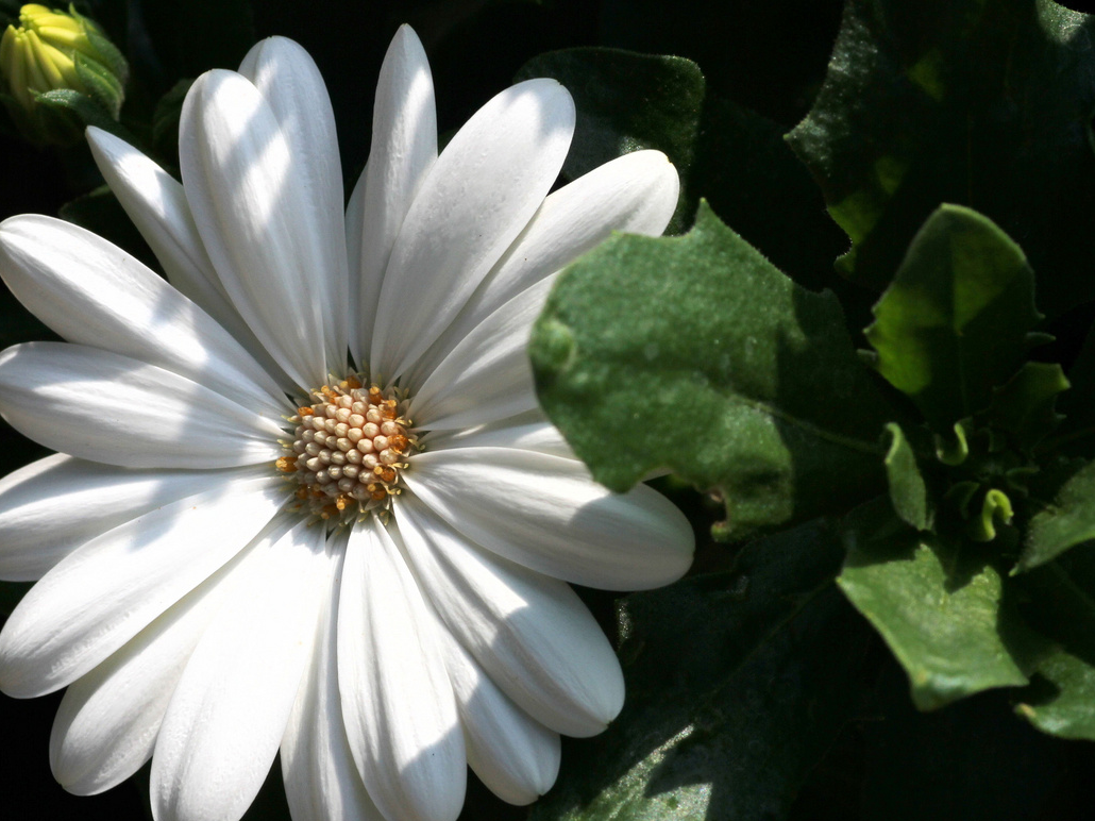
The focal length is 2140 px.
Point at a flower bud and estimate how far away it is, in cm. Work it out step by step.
Location: (59, 69)
Edges: (26, 4), (81, 135)
Span in the image = √((81 - 26)² + (135 - 4)²) = 142 px
True span ≈ 1.1 cm
Distance from the camera = focal length × true span / span in the image = 2140 × 1.1 / 142 = 16.6 cm
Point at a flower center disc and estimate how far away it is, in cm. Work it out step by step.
Location: (348, 450)
Edges: (312, 516), (382, 388)
Span in the image = √((382 - 312)² + (516 - 388)²) = 146 px
True span ≈ 1.2 cm
Distance from the camera = focal length × true span / span in the image = 2140 × 1.2 / 146 = 17.6 cm
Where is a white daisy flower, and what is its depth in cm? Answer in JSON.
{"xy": [317, 464], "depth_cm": 17.0}
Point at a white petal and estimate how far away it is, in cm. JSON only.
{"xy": [330, 774], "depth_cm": 15.5}
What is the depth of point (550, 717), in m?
0.15
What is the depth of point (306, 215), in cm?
16.1
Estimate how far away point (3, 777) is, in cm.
22.9
